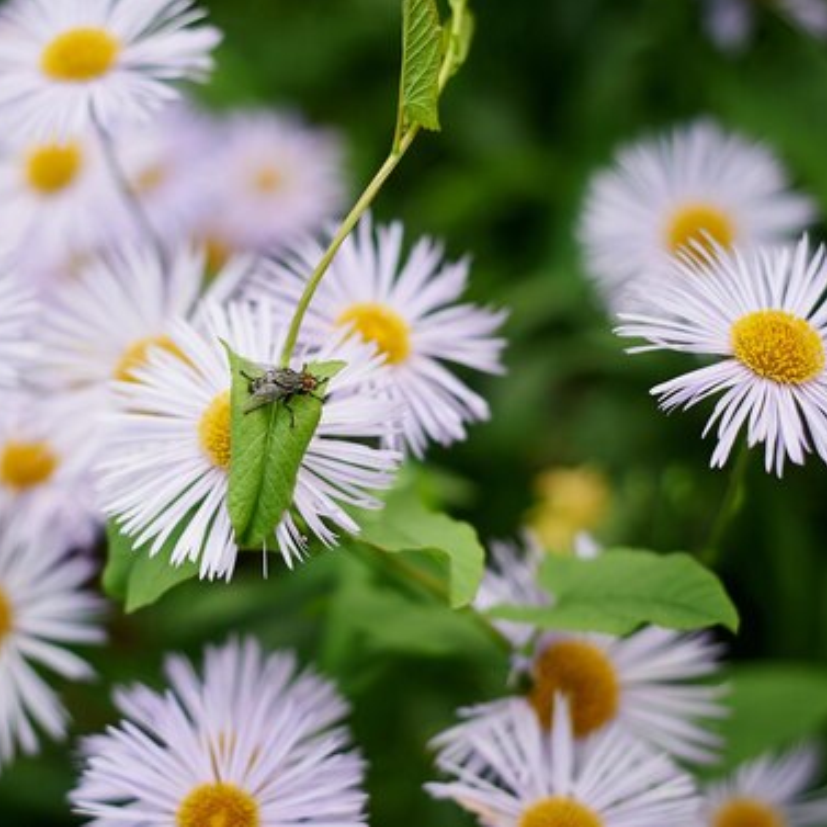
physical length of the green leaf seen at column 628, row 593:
32 mm
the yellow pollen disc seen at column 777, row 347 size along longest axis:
13 mm
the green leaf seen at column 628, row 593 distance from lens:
278 mm
